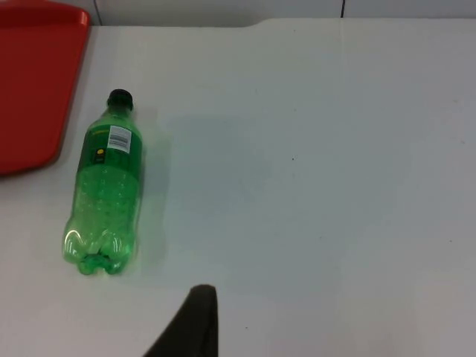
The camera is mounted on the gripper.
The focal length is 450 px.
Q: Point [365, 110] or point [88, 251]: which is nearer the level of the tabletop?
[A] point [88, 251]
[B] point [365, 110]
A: B
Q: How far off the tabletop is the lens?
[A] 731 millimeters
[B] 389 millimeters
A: B
